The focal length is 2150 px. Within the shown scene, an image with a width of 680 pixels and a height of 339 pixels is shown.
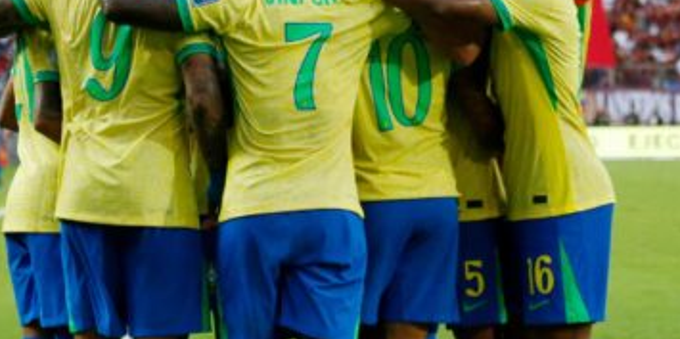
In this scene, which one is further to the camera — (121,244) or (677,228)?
(677,228)

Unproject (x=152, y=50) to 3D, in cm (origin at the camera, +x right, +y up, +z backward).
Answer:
(-58, 37, -667)

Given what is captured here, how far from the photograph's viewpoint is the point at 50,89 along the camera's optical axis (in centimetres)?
725

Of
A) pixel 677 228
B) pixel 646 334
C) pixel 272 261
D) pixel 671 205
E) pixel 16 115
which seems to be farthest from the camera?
pixel 671 205

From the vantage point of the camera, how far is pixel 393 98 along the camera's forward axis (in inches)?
273

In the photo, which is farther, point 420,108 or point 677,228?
point 677,228

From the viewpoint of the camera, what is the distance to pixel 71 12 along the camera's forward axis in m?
6.83

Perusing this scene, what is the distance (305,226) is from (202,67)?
57cm

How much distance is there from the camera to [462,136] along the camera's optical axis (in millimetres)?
7250

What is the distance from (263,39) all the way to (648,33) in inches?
1968

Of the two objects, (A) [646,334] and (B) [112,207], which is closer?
(B) [112,207]

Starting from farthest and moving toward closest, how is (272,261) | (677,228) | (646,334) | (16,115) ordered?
(677,228) → (646,334) → (16,115) → (272,261)

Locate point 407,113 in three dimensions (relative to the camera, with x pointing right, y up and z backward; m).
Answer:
(0.22, 0.18, -6.95)

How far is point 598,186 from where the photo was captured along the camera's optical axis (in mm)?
7231

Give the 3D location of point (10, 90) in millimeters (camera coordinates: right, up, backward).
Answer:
(-1201, 286, -7844)

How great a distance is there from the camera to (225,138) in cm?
655

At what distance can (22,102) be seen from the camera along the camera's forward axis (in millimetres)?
7567

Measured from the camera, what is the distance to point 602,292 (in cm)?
714

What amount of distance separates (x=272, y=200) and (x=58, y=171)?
46.5 inches

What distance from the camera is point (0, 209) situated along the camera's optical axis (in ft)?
107

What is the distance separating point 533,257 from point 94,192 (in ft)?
4.88

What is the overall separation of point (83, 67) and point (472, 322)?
160 cm

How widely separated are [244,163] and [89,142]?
579 millimetres
